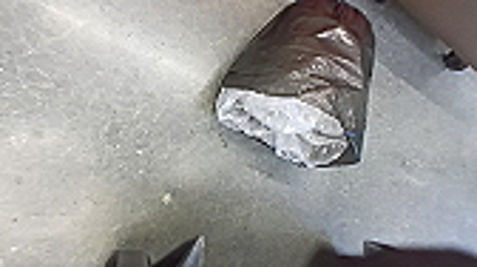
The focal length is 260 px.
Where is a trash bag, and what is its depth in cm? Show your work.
Position in the image: (305, 72)
Opposite edges: (229, 72), (367, 89)
Apparent size = √((367 - 229)² + (89 - 72)²) = 139 px
Real size ≈ 25.7 cm
Distance = focal length · real size / apparent size = 260 · 25.7 / 139 = 48.1 cm
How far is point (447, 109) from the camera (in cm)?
102.4
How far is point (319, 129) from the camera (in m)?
0.533
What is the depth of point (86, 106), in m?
0.495
